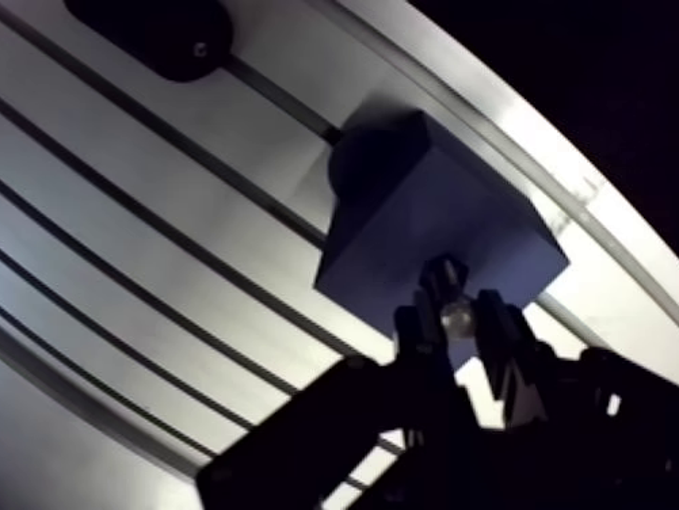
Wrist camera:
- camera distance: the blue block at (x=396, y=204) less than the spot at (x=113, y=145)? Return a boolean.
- True
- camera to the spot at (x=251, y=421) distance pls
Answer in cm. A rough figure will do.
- 34 cm.
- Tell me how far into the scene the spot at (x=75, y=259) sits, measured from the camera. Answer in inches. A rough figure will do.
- 12 in.
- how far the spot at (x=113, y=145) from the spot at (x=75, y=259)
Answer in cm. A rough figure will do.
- 8 cm.
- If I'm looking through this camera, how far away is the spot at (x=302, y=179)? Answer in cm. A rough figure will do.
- 26 cm.
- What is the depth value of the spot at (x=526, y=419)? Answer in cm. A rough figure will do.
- 12 cm.
